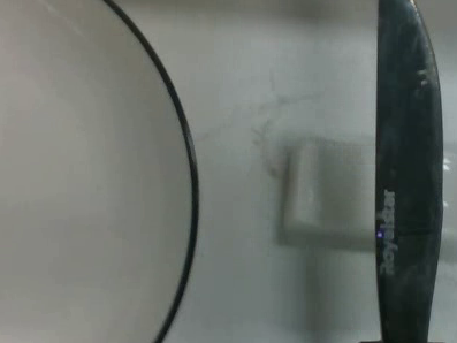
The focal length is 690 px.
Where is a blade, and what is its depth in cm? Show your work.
Position in the image: (409, 159)
Edges: (375, 163), (442, 163)
Size in pixels = 442 - 375 = 67 px
Physical size ≈ 1.7 cm
Distance from the camera = focal length × physical size / size in pixels = 690 × 1.7 / 67 = 17.5 cm
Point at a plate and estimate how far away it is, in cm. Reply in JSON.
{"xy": [59, 192], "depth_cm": 23.8}
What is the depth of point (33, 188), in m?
0.238
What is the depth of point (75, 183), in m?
0.238
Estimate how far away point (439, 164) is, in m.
0.176
